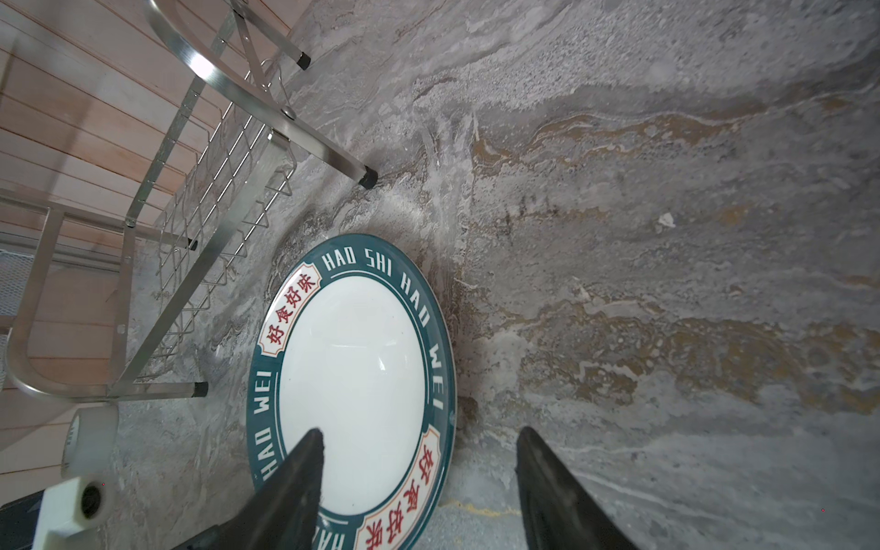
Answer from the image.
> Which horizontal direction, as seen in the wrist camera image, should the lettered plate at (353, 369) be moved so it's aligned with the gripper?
Right
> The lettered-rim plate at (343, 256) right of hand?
No
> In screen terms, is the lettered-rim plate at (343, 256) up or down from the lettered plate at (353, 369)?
Up
